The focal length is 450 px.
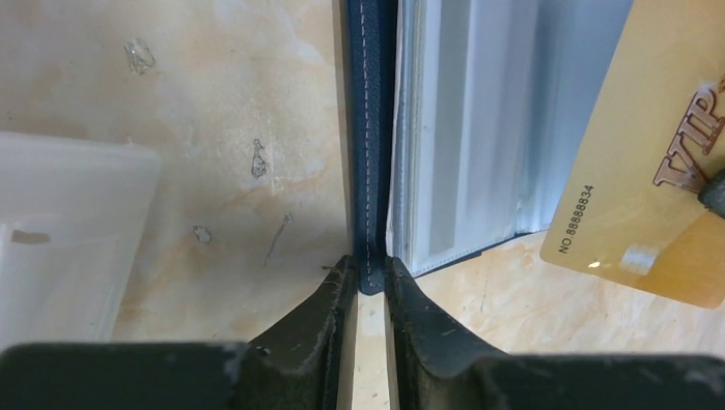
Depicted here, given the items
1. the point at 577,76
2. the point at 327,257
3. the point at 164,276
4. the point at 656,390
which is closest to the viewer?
the point at 656,390

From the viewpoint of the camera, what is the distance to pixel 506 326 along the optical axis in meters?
0.216

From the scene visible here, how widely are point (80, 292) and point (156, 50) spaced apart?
6.2 cm

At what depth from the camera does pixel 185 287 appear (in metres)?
0.124

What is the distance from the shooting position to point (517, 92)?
0.528 feet

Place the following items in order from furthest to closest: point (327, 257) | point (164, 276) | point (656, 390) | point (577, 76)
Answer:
point (577, 76) → point (327, 257) → point (164, 276) → point (656, 390)

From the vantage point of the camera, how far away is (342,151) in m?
0.140

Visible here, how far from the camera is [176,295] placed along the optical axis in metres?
0.124

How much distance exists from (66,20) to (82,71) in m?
0.011

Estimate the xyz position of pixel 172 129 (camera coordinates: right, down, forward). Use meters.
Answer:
(-0.047, -0.019, 0.112)

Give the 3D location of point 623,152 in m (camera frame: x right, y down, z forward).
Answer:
(0.073, -0.015, 0.124)

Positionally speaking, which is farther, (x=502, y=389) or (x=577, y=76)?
(x=577, y=76)

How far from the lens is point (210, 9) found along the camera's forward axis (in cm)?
10.9

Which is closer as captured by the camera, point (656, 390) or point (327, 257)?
point (656, 390)

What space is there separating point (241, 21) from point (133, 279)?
0.236ft

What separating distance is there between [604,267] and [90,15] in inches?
6.08

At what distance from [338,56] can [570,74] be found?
9.7 centimetres

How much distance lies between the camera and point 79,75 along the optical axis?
0.325ft

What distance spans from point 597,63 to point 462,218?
0.086 meters

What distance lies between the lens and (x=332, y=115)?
135 mm

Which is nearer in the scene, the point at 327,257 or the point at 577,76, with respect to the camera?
the point at 327,257

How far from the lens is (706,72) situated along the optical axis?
11.1 centimetres

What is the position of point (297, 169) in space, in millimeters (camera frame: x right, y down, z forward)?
(-19, -11, 133)
